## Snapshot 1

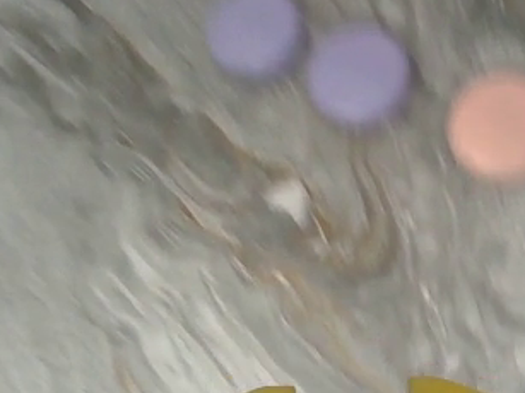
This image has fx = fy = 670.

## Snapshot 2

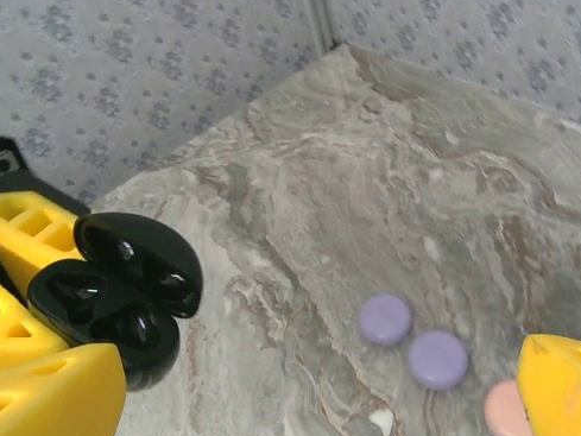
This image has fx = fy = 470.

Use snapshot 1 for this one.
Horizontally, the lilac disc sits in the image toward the right.
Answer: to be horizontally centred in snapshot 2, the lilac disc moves left.
